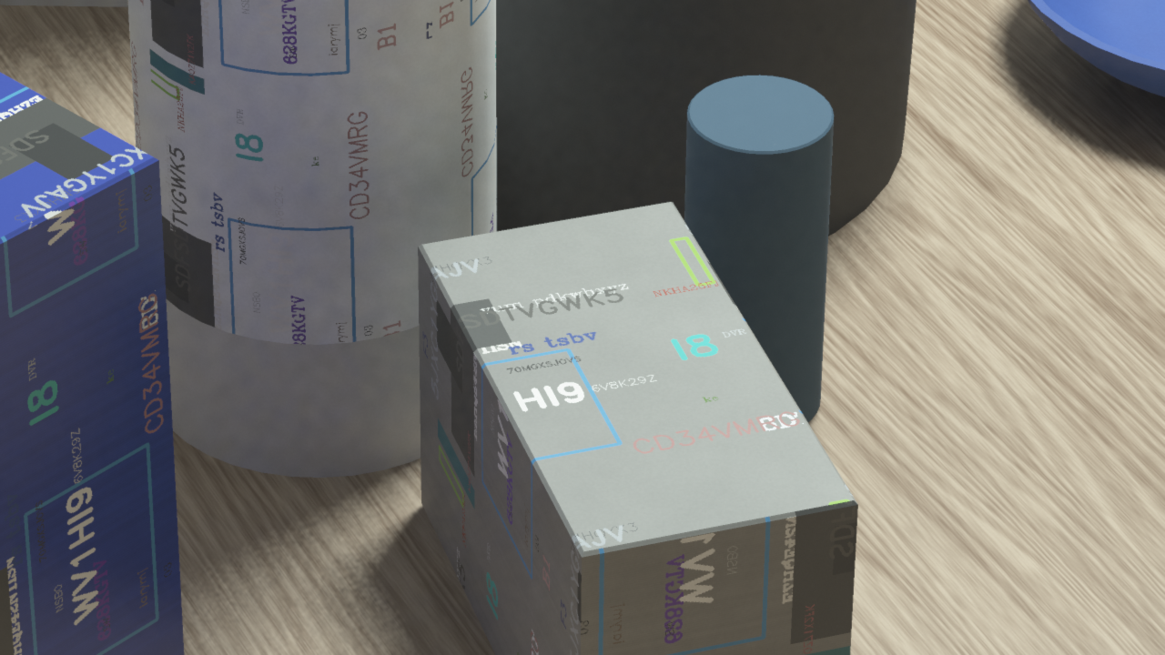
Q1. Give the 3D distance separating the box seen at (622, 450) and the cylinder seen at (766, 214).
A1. about 11.5 cm

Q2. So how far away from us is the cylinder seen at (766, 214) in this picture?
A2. about 113.0 cm

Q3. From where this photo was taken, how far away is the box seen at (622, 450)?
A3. about 103.4 cm

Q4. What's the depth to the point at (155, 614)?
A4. about 103.3 cm

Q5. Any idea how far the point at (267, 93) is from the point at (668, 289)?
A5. about 10.4 cm

